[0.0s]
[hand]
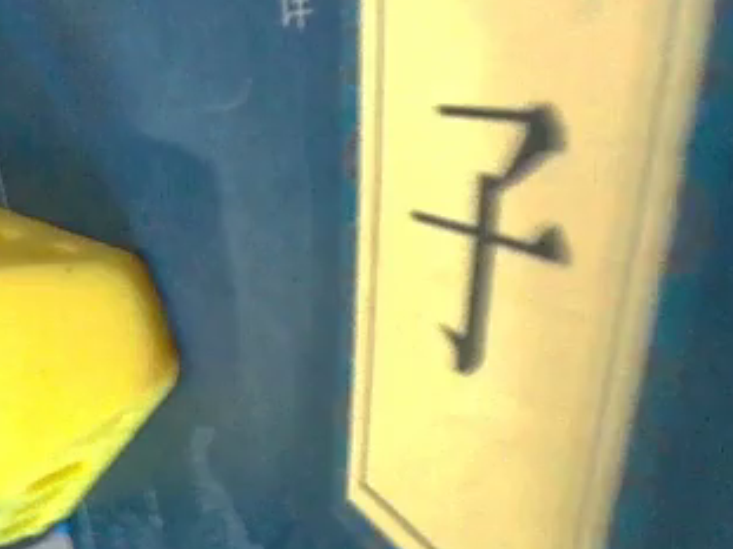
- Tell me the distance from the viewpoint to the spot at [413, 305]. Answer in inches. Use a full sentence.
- Relative to the camera, the spot at [413, 305] sits at a depth of 2.6 inches.
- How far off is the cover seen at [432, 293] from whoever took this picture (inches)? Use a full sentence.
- The z-distance from the camera to the cover seen at [432, 293] is 2.5 inches.
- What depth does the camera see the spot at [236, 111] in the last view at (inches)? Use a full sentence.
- From the lens, the spot at [236, 111] in the last view is about 3.1 inches away.
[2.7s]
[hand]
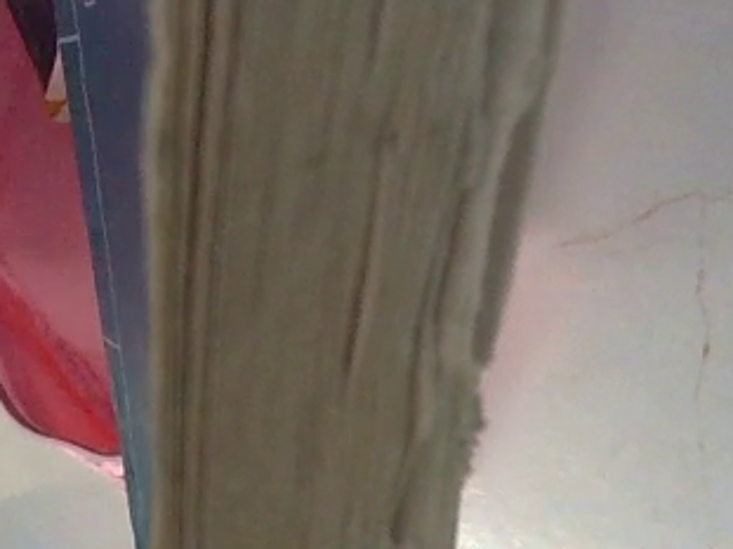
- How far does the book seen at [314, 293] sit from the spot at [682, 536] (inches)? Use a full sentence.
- The Euclidean distance from the spot at [682, 536] to the book seen at [314, 293] measures 8.0 inches.
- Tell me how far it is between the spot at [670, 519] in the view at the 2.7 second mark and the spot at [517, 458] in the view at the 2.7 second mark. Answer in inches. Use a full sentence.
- The Euclidean distance from the spot at [670, 519] in the view at the 2.7 second mark to the spot at [517, 458] in the view at the 2.7 second mark measures 1.7 inches.
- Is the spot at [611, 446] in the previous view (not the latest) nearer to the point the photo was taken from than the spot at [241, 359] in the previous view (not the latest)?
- yes
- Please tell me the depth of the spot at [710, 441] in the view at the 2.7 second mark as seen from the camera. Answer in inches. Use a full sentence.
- The distance from the camera to the spot at [710, 441] in the view at the 2.7 second mark is 8.7 inches.
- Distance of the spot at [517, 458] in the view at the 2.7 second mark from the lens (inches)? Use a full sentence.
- The camera sees the spot at [517, 458] in the view at the 2.7 second mark at a depth of 10.2 inches.
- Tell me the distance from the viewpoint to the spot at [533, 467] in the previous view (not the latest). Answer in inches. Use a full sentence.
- The camera sees the spot at [533, 467] in the previous view (not the latest) at a depth of 2.3 inches.
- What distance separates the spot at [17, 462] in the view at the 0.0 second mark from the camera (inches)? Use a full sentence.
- In camera coordinates, the spot at [17, 462] in the view at the 0.0 second mark has a depth of 4.0 inches.
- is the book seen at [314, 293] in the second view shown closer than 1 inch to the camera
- no
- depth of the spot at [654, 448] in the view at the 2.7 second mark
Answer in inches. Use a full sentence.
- The camera is separated from the spot at [654, 448] in the view at the 2.7 second mark by 9.1 inches.
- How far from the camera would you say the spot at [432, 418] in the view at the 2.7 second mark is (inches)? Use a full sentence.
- The spot at [432, 418] in the view at the 2.7 second mark has a depth from the camera of 2.1 inches.
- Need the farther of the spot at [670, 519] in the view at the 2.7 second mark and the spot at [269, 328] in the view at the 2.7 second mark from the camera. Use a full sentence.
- Comparing the spot at [670, 519] in the view at the 2.7 second mark with the spot at [269, 328] in the view at the 2.7 second mark, the object at greater depth is the spot at [670, 519] in the view at the 2.7 second mark.
